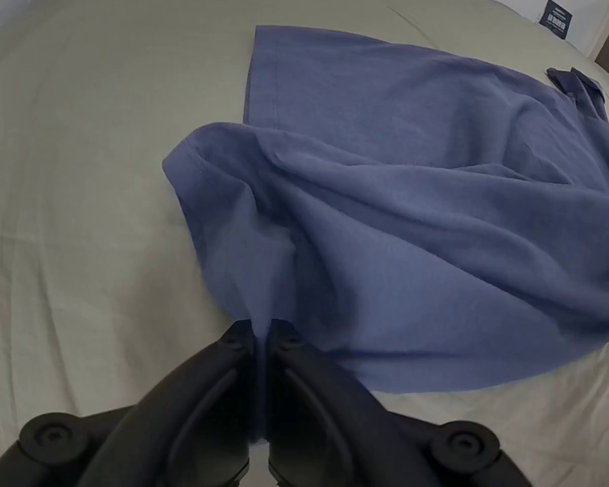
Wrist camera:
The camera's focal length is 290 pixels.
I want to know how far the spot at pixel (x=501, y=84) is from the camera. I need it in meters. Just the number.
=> 0.236
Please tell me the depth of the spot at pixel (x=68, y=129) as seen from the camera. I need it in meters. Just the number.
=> 0.162
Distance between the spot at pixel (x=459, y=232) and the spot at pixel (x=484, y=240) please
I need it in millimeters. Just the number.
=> 20
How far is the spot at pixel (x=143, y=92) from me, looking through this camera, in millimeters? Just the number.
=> 185
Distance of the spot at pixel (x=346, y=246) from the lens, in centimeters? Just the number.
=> 13.6
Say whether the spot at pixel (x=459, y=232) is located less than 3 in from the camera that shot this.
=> no
